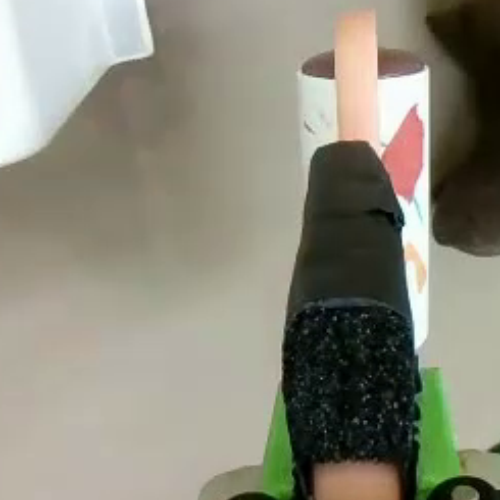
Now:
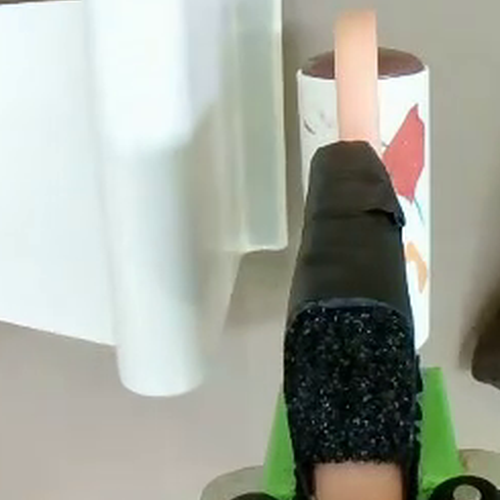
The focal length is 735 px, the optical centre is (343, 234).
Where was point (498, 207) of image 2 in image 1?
[385, 4]
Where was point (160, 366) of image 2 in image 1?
out of view
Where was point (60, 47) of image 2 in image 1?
out of view
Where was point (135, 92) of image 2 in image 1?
out of view
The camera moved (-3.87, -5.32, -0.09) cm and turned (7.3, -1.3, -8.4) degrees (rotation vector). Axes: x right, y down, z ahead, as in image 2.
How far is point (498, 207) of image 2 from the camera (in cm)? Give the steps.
Match in image 1: (385, 4)
Lens distortion: too large to triangulate
Depth by eye ≈ 38.9 cm
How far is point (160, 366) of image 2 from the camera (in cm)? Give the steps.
Match in image 1: out of view, so can't triangulate
Depth by eye ≈ 19.1 cm
